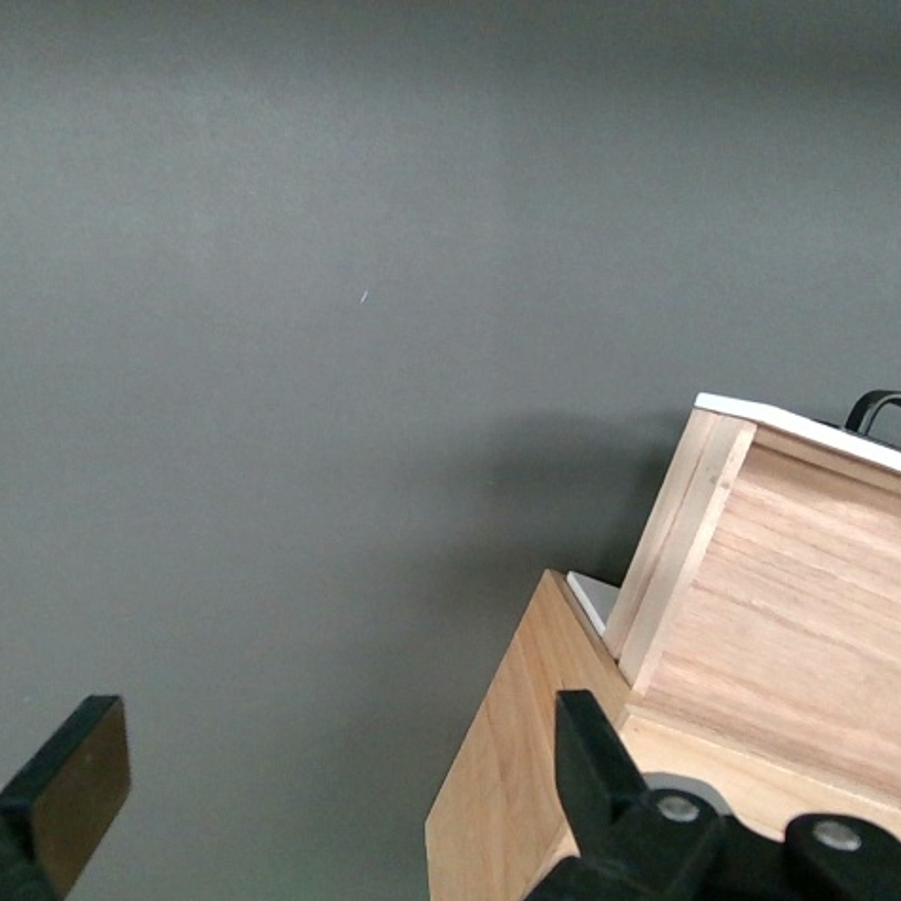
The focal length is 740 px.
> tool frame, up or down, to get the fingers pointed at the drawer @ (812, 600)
In the gripper's own frame, pointing straight at the drawer @ (812, 600) requires the gripper to move down.
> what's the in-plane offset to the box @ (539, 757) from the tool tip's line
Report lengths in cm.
The move is 10.4 cm to the right and 15.1 cm down.
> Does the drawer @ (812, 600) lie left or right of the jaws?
Right, that's it.
